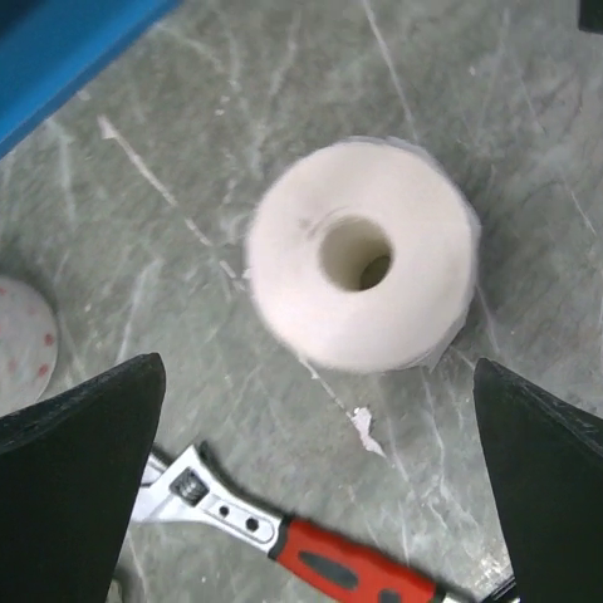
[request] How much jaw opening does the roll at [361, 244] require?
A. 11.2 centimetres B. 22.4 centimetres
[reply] A.
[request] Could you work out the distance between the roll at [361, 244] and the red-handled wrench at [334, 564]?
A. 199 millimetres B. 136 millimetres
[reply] A.
